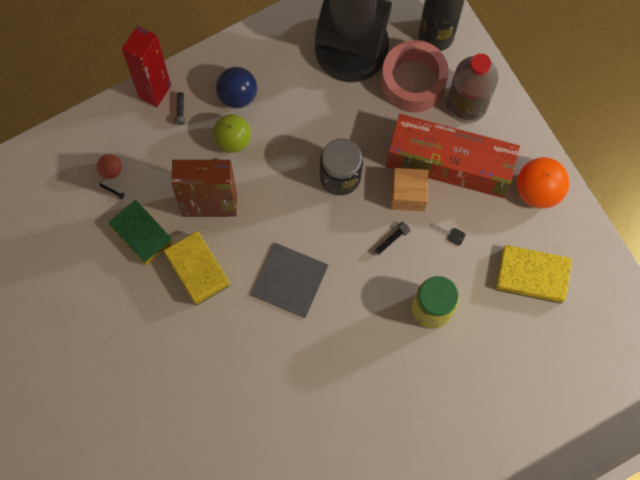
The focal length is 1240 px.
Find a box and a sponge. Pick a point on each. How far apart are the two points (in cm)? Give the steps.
Box: at (204, 187), depth ~ 180.0 cm
Sponge: at (196, 268), depth ~ 189.0 cm
Difference in the image plane ~ 12.2 cm
Depth difference = 189.0 - 180.0 = 9.0 cm
Total distance = sqrt(difference in the image plane**2 + depth difference**2) = sqrt(12.2**2 + 9.0**2) = 15.2 cm
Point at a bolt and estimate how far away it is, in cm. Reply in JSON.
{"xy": [180, 109], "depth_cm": 198.0}
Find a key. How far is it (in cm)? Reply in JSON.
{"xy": [452, 234], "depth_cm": 194.0}
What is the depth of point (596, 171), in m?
2.962
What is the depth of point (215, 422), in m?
1.863
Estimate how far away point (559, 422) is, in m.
1.868
